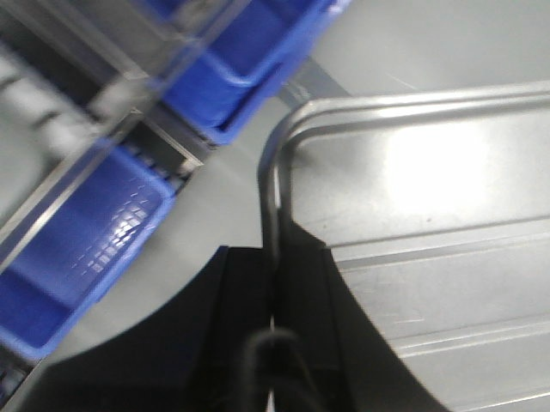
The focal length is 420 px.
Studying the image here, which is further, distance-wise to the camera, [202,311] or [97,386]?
[202,311]

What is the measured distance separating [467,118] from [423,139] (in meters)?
0.02

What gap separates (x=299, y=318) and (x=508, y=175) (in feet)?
0.36

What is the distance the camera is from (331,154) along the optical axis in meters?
0.14

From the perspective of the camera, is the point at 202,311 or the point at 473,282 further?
the point at 473,282

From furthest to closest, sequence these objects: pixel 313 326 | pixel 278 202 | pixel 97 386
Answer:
1. pixel 278 202
2. pixel 313 326
3. pixel 97 386

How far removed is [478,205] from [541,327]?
73 mm

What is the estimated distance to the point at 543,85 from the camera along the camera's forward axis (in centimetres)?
14.5

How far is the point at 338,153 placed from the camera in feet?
0.46

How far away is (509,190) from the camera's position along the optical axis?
154 mm

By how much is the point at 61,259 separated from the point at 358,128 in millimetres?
844

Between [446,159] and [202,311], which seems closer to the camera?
[202,311]

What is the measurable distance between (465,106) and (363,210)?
0.05m

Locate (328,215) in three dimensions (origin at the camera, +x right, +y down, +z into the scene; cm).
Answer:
(2.2, 1.0, 14.4)

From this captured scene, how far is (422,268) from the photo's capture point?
0.16 m

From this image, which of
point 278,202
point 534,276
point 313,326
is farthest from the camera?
point 534,276

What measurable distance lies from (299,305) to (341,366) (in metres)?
0.02

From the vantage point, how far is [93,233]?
2.839 ft

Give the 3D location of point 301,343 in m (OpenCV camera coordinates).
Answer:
(0.006, 0.027, 0.074)

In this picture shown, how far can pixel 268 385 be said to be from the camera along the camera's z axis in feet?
0.27

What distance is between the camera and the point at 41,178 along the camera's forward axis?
0.28 m

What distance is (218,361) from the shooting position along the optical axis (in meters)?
0.07

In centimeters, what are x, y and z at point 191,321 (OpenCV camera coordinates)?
(-1.3, 2.4, 7.7)
